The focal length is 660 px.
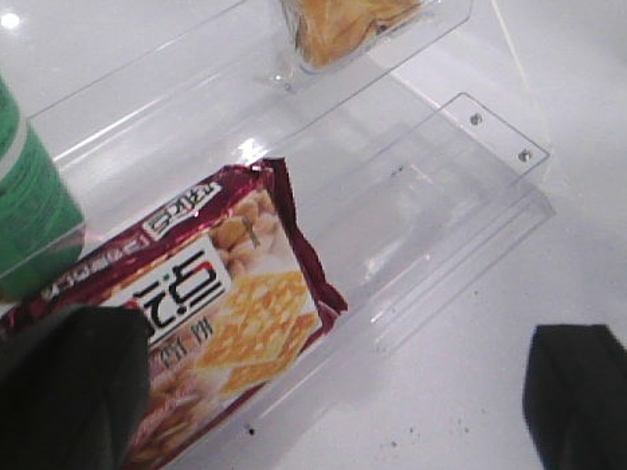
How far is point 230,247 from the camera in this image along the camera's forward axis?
0.309 metres

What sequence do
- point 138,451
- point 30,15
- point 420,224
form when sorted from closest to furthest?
1. point 138,451
2. point 420,224
3. point 30,15

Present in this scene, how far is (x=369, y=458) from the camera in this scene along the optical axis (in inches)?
14.20

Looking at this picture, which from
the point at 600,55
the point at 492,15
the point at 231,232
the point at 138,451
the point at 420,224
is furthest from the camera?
the point at 492,15

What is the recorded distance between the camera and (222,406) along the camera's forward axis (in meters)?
0.354

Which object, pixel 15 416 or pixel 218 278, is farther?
pixel 218 278

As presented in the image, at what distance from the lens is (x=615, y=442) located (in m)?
0.080

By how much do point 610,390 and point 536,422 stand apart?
0.019 meters

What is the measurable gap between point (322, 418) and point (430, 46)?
31.2 centimetres

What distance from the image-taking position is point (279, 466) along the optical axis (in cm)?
36.3

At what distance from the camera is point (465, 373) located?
1.250ft

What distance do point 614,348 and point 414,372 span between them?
292 millimetres

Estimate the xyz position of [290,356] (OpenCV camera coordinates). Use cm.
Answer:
(-1.3, 6.8, 37.2)

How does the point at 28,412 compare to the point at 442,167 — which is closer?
the point at 28,412

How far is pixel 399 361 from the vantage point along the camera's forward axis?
38.8 centimetres

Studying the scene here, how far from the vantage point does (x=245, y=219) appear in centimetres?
30.8

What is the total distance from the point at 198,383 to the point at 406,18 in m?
0.225

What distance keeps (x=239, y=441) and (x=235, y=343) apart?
0.223 ft

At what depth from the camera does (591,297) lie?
0.399 metres

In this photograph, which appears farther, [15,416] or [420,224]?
[420,224]

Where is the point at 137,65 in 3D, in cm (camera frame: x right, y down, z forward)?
(-14.3, -13.8, 54.1)

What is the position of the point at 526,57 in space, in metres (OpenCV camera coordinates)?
(0.170, -0.142, 0.512)

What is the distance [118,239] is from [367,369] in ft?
0.538
